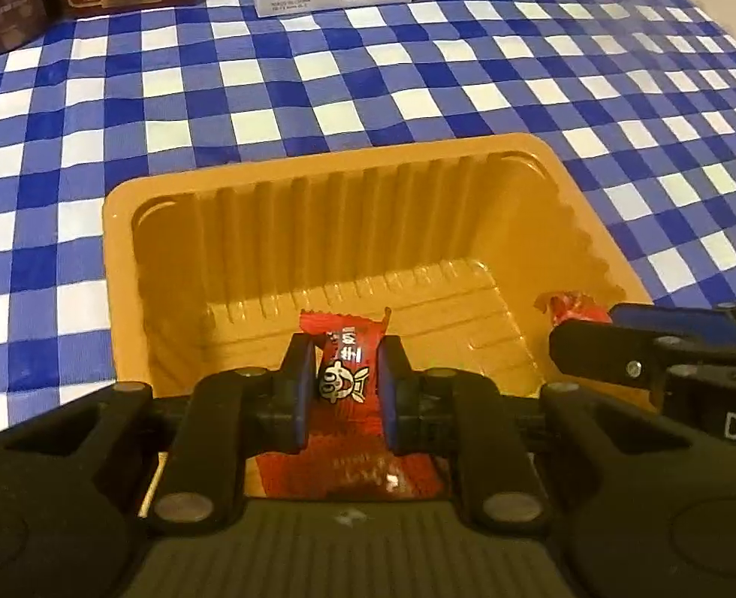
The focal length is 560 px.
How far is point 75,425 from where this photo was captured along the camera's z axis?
0.080m

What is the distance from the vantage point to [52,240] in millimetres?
267

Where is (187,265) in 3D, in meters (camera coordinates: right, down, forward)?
(-0.080, -0.014, 0.239)

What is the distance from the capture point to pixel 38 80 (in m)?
0.326

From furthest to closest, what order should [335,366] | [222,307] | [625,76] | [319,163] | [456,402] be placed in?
[625,76], [222,307], [319,163], [335,366], [456,402]

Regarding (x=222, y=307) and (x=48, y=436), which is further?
(x=222, y=307)

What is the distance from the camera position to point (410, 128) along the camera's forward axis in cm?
35.0

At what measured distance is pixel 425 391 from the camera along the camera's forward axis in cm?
10.7

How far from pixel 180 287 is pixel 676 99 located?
42.8 centimetres

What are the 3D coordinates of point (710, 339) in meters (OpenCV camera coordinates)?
(0.117, 0.018, 0.167)

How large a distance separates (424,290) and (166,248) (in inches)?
5.26

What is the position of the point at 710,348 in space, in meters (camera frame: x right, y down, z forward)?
(0.091, 0.016, 0.129)

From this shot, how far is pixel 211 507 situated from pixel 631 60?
0.511 meters

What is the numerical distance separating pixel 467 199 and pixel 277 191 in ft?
0.326

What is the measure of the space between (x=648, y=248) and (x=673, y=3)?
1.357 feet

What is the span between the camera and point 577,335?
0.179 m

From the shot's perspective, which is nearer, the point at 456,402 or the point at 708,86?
the point at 456,402

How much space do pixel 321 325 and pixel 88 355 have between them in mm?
147

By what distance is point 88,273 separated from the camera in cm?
26.1

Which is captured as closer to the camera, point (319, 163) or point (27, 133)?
point (319, 163)

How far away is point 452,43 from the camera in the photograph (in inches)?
15.90

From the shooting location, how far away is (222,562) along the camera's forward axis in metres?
0.055

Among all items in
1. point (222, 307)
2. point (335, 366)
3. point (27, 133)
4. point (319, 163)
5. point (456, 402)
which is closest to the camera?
point (456, 402)
